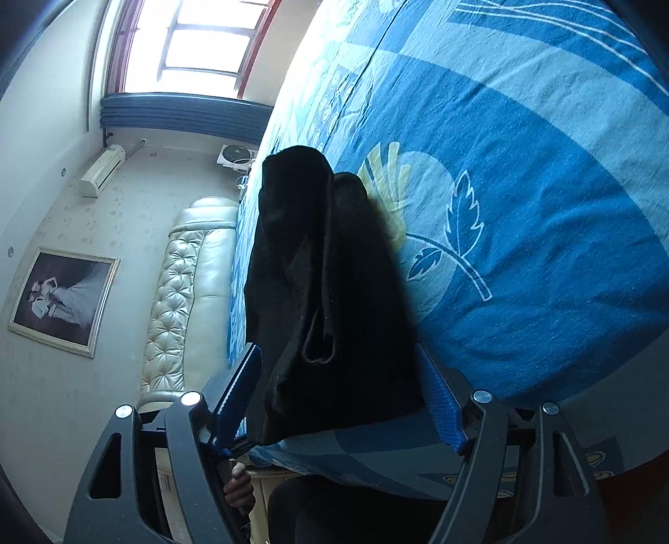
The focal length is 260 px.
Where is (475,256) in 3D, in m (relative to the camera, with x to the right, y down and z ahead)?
(0.057, -0.010, 0.095)

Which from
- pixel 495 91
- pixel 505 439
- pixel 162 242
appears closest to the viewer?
pixel 505 439

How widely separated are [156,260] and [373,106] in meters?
2.11

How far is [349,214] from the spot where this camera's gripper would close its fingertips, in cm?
8.1

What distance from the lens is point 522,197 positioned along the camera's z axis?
2.92 inches

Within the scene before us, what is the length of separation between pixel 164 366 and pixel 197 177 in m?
2.17

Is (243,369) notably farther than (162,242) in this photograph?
No

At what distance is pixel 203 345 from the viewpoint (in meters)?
1.23

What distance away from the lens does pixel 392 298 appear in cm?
13.0

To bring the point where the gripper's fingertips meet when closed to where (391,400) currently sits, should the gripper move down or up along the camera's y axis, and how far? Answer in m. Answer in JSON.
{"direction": "down", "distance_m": 0.023}

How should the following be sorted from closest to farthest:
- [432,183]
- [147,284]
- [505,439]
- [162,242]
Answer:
[505,439] → [432,183] → [147,284] → [162,242]

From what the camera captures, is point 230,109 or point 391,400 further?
point 230,109

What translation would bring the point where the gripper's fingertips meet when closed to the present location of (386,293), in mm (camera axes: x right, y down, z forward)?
(24, -29, 1)

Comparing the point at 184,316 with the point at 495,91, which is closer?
the point at 495,91

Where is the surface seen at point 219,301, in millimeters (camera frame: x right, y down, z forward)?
(-702, 124, 1405)

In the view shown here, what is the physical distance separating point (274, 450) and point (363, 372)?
0.43 m

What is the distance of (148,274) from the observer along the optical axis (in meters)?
1.59

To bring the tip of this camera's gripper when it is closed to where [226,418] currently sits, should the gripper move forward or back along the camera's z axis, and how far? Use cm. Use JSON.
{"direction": "back", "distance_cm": 5.4}

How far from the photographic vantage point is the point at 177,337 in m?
1.22

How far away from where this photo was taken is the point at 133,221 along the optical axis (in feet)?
5.75

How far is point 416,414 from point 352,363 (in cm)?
4.5

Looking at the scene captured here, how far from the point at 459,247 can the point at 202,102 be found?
3240 mm

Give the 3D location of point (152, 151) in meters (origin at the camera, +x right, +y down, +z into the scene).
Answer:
(-2.373, -1.648, 2.339)

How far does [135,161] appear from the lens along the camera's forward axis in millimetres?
2133

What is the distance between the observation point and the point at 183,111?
208.1cm

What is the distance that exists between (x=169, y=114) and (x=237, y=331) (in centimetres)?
284.7

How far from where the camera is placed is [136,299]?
144.1 centimetres
